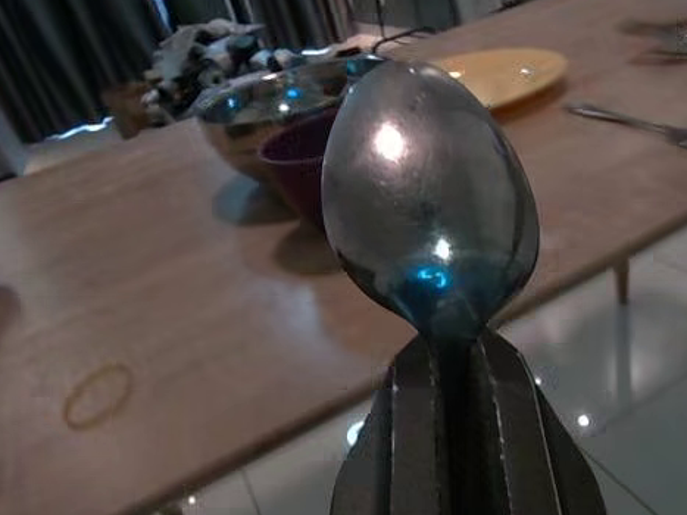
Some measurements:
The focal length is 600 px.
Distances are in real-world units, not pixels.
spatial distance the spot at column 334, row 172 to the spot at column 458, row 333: 0.048m
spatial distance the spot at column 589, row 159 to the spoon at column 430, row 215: 0.346m
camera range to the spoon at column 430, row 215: 0.111m
